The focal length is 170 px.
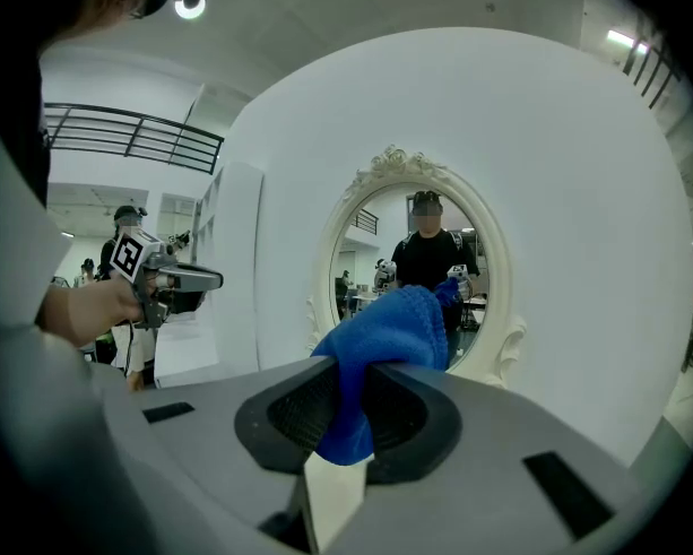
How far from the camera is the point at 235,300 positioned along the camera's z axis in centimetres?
86.9

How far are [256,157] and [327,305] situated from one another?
1289 mm

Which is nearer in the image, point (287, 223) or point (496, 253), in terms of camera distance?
point (496, 253)

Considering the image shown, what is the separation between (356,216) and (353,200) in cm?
5.3

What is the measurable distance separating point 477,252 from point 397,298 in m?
0.356

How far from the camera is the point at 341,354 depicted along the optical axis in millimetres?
99

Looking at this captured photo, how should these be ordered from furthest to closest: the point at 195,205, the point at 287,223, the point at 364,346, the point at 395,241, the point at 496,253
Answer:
the point at 195,205 → the point at 287,223 → the point at 395,241 → the point at 496,253 → the point at 364,346

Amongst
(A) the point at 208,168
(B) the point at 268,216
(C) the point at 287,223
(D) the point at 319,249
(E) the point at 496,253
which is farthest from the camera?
(A) the point at 208,168

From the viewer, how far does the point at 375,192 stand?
0.466 metres

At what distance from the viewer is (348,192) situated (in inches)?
19.08

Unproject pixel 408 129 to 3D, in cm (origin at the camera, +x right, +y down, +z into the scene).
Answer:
(18.2, -43.7, 39.1)

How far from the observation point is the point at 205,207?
1005 millimetres

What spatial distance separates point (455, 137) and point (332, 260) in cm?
51.2

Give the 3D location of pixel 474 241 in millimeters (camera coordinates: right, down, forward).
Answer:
(295, -83, 335)

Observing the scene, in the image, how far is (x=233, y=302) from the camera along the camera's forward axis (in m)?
0.860

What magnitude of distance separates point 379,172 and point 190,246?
1.826m

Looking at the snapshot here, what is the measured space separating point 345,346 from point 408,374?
0.132ft

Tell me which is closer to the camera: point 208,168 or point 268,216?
point 268,216

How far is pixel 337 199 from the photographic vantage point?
0.563 meters

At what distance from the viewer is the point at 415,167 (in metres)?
0.360

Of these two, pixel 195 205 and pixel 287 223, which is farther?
pixel 195 205

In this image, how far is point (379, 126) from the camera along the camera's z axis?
17.58 inches

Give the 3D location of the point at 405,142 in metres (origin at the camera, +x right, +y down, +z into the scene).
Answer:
(0.169, -0.388, 0.401)
